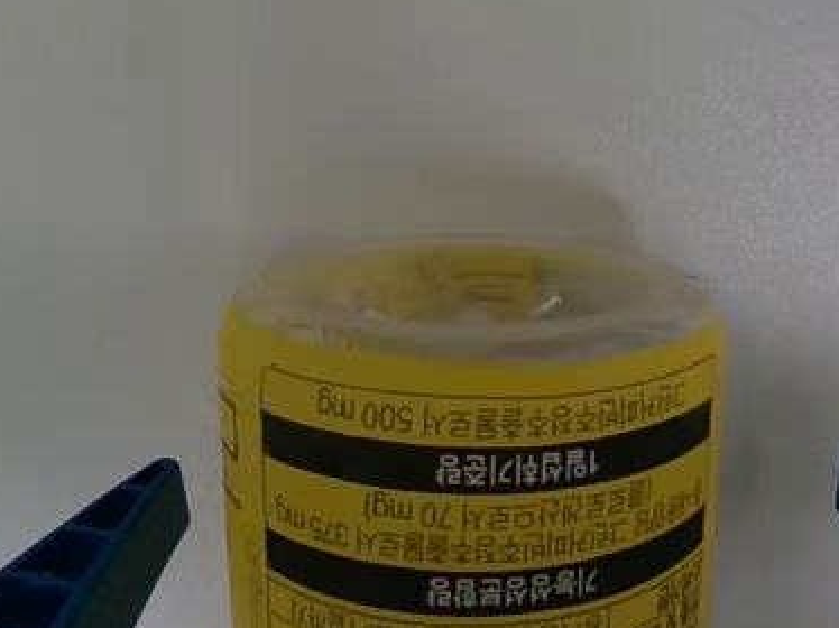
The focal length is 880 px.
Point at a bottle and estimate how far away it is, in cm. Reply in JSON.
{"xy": [474, 626], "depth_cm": 8.9}
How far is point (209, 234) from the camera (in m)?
0.15
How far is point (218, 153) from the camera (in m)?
0.14
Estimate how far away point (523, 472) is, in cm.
8.7
